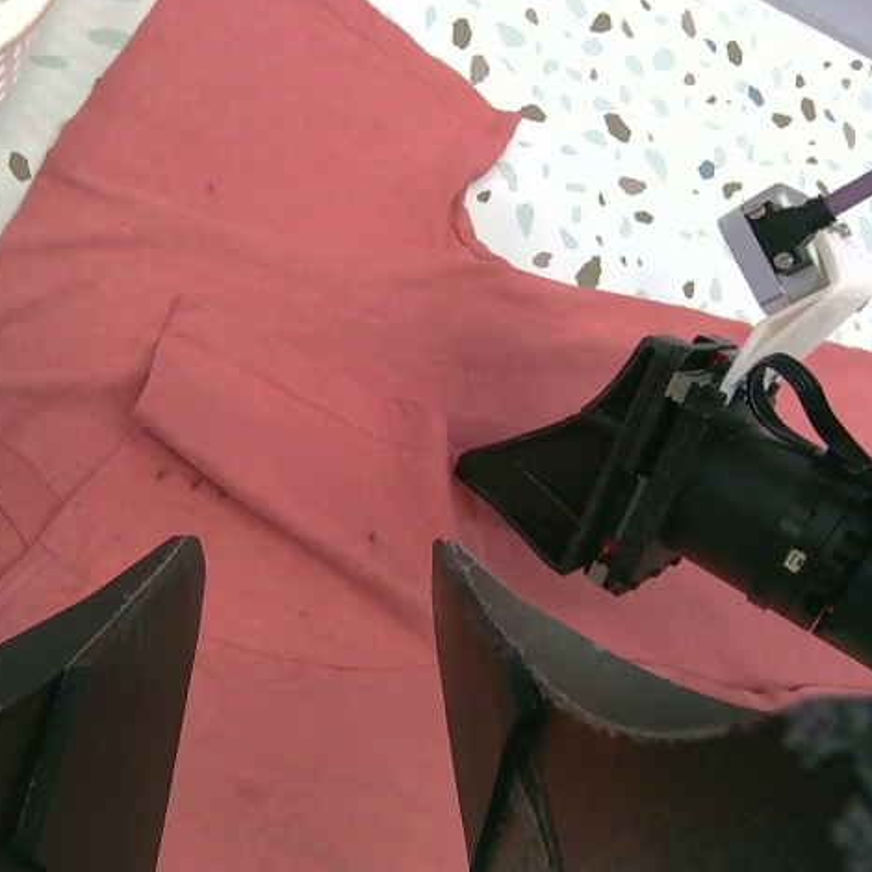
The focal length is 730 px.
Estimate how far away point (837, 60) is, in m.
0.526
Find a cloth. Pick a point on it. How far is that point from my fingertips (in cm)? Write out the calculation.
Where the fingertips would meet: at (315, 552), depth ≈ 14.8 cm
Cloth: at (238, 333), depth ≈ 33.6 cm
Forward = object depth - fingertip depth = 33.6 - 14.8 = 18.8 cm
Right of the fingertips ≈ -4.6 cm
Down from the fingertips ≈ -7.1 cm
Total distance = sqrt(forward^2 + right^2 + down^2) = sqrt(18.8^2 + (-4.6)^2 + (-7.1)^2) = 20.6 cm
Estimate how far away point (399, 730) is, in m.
0.335
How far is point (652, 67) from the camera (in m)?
0.459
